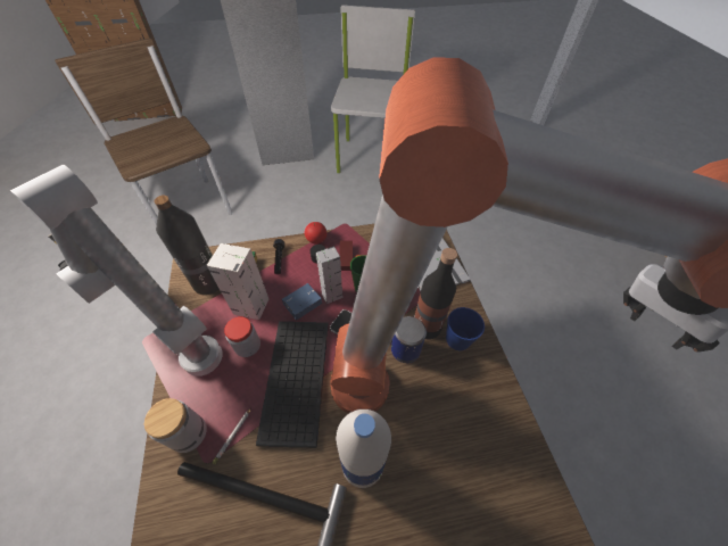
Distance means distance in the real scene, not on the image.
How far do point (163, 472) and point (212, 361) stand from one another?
23.8 cm

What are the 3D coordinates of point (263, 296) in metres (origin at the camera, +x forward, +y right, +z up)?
(0.963, -0.268, -0.062)

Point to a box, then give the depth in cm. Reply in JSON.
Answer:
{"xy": [330, 274], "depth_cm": 90.5}

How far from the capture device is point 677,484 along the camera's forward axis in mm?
1381

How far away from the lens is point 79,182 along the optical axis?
56.3 cm

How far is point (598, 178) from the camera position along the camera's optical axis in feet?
1.007

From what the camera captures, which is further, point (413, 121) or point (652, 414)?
point (652, 414)

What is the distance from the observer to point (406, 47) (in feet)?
7.063

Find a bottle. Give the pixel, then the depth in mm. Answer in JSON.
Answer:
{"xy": [437, 295], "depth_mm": 786}

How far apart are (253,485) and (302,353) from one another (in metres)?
0.291

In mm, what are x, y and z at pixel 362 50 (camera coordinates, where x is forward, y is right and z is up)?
(2213, -10, 1359)

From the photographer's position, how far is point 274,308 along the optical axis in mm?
989

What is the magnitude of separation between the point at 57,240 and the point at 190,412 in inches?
15.35

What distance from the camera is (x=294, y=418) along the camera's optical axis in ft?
2.625

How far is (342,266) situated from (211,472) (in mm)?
587

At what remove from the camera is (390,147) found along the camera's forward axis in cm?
28.7

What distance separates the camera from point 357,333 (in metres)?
0.584

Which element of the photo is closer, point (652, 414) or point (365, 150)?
point (652, 414)

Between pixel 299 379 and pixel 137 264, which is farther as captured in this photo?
pixel 299 379

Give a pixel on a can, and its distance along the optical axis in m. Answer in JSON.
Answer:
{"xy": [408, 339], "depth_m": 0.818}
